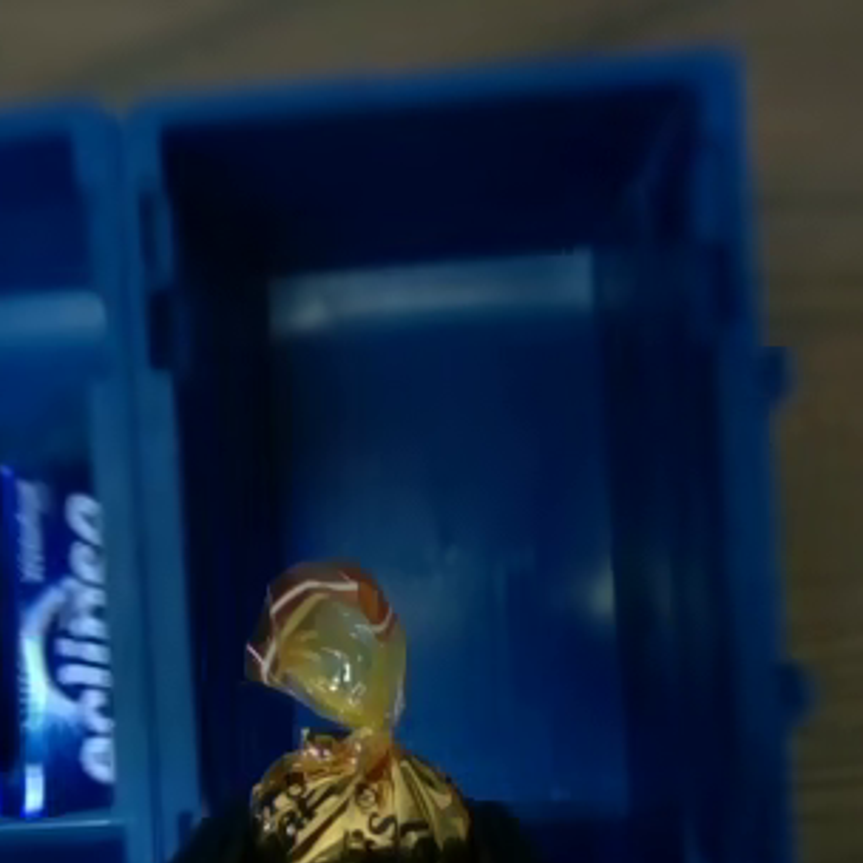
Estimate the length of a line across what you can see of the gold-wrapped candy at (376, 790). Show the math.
True size ≈ 1.9 cm
Edges: (255, 795), (456, 788)
Apparent size = √((456 − 255)² + (795 − 788)²) = 201 px
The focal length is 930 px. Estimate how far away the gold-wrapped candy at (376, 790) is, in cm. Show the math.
Distance from the camera = focal length × true size / apparent size = 930 × 1.9 / 201 = 8.8 cm
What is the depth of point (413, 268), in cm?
22.6
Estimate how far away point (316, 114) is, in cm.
15.1
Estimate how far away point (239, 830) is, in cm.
8.5
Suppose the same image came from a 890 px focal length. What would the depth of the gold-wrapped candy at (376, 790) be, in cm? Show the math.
Distance from the camera = focal length × true size / apparent size = 890 × 1.9 / 201 = 8.4 cm
